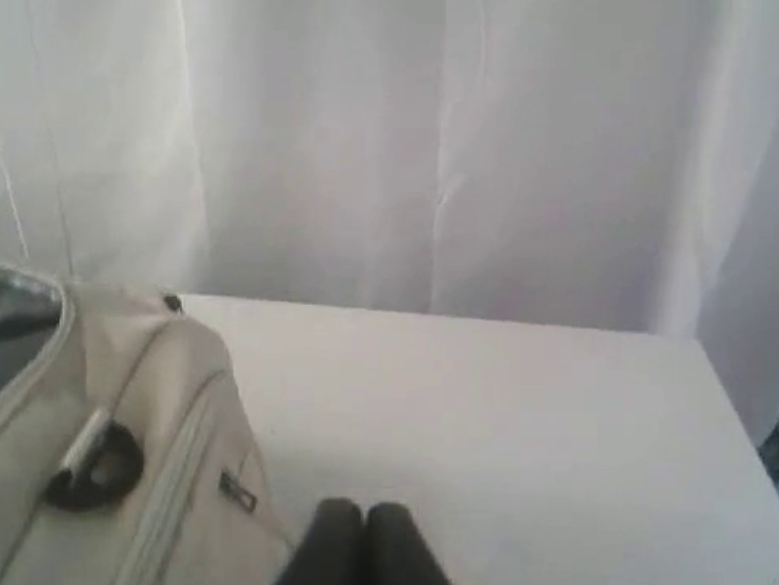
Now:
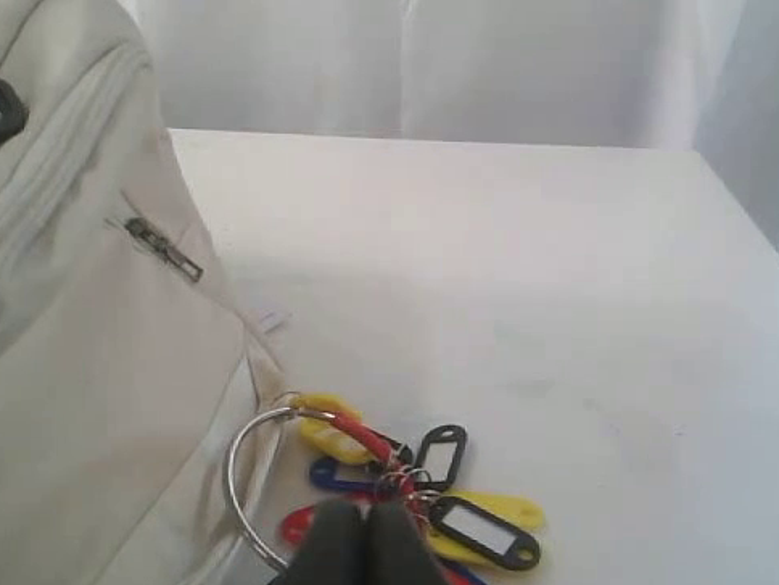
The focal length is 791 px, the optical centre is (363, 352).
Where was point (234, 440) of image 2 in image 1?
out of view
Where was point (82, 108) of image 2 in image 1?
[184, 453]
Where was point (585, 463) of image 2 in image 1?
out of view
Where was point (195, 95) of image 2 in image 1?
[249, 260]
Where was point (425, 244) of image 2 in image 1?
[446, 437]
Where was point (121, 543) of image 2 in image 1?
out of view
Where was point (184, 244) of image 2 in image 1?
[243, 475]
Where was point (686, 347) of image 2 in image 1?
[667, 566]
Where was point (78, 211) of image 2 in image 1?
[179, 552]
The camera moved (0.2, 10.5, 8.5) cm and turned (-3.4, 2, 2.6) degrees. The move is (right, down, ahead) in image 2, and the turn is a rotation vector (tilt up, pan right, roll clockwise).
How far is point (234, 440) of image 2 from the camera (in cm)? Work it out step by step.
Same point in image 1: out of view, so can't triangulate
Estimated depth ≈ 32.3 cm
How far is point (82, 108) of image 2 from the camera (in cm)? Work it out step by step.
Same point in image 1: (184, 453)
Lens distortion: small
Corrected for the turn = (184, 453) rotated by (3.4, -2, -2.6) degrees = (160, 415)
Shift in y = 415 - 108 = 307 px
Pixels from centre = 415 - 352 = 63 px
Depth = (focal length × move down - pixels from centre × move ahead) / shift = (791 × 10.5 - 63 × 8.5) / 307 = (8305.5 - 535.5) / 307 = 7770 / 307 = 25.3 cm
